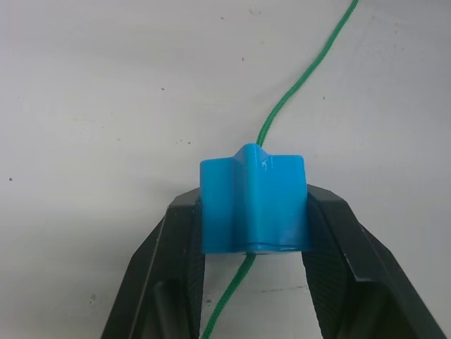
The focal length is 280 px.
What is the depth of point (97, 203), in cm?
11.8
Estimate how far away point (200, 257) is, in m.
0.08
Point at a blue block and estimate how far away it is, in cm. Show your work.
Position in the image: (253, 205)
Opposite edges: (253, 143), (256, 252)
Size in the image = sqrt((256 - 253)**2 + (252 - 143)**2) = 109 px
Actual size ~ 3.2 cm
Distance from the camera = focal length * actual size / size in the image = 280 * 3.2 / 109 = 8.2 cm
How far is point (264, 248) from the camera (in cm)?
7.4
